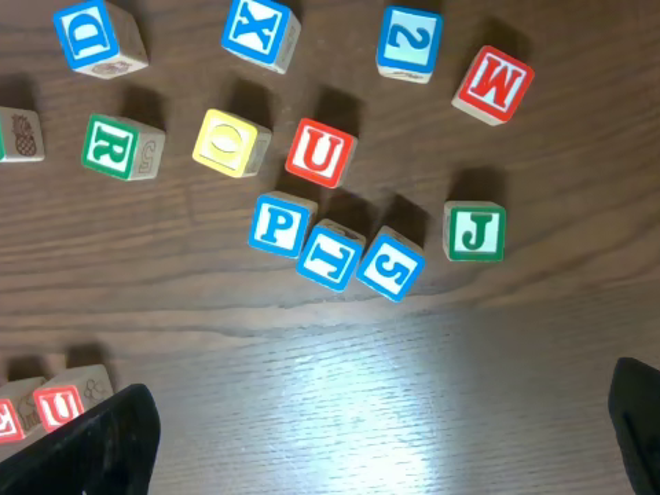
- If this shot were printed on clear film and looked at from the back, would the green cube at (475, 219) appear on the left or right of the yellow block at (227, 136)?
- Left.
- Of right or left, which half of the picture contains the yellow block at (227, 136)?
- Left.
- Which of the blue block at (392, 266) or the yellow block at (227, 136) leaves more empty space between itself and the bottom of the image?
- The yellow block.
